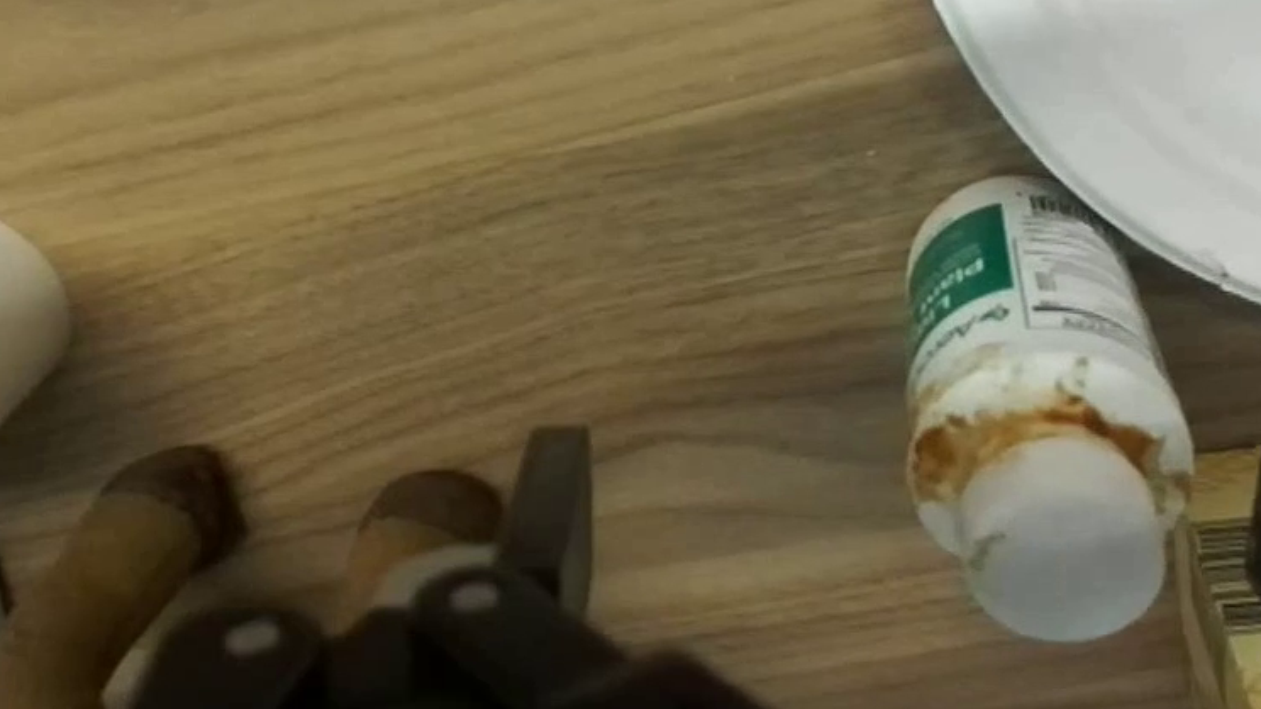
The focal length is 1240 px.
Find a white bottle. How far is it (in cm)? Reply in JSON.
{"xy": [1051, 436], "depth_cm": 17.3}
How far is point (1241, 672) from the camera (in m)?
0.207
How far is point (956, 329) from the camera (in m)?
0.197
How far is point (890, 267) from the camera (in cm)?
25.6
